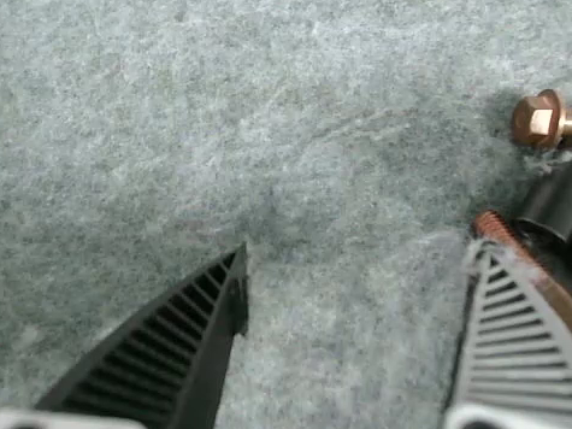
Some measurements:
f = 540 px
The camera sees the point at (1, 24) at a depth of 0.198 meters.
Between the point at (193, 329) and the point at (338, 335), the more distant from the lens is the point at (338, 335).
Between the point at (135, 69) and the point at (16, 329), the one that lies farther from the camera is the point at (135, 69).
The actual distance between the point at (338, 335) and the point at (567, 0) is close to 0.150 meters.
The point at (16, 329) lies at a distance from the point at (1, 24) of about 0.114 meters.
